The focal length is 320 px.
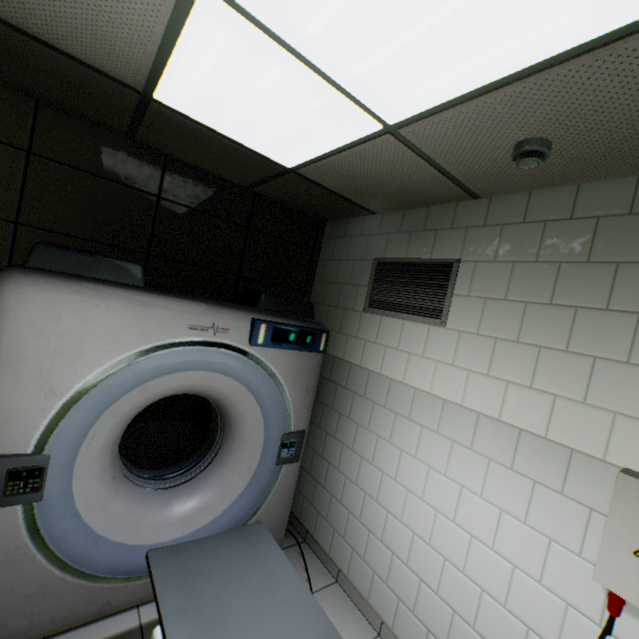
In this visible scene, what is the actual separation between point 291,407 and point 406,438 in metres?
0.95

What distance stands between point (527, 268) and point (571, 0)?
4.45ft

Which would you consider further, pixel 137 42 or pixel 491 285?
pixel 491 285

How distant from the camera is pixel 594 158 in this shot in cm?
156

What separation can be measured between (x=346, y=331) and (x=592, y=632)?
7.81 ft

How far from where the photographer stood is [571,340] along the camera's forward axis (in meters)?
1.76

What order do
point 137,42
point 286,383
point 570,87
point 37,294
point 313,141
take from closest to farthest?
point 570,87
point 137,42
point 37,294
point 313,141
point 286,383

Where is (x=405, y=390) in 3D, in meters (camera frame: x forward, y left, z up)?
(2.54, -0.69, -0.57)

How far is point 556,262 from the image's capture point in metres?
1.87

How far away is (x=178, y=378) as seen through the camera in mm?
2131

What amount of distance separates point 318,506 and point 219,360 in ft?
6.35

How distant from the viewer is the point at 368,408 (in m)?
2.81

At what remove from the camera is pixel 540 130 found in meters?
1.44

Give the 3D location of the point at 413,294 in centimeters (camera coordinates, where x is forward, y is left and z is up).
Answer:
(261, -77, 21)

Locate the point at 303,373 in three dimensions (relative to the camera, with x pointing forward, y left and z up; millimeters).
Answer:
(2689, 139, -458)

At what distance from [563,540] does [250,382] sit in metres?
2.04

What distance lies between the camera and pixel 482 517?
6.48 ft

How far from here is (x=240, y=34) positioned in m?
1.27

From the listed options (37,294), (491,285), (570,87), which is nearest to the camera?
(570,87)

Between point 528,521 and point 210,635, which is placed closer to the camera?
point 210,635

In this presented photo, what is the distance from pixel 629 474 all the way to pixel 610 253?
1.08 meters

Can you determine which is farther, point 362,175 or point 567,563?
point 362,175

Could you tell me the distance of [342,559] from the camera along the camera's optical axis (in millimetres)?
2791
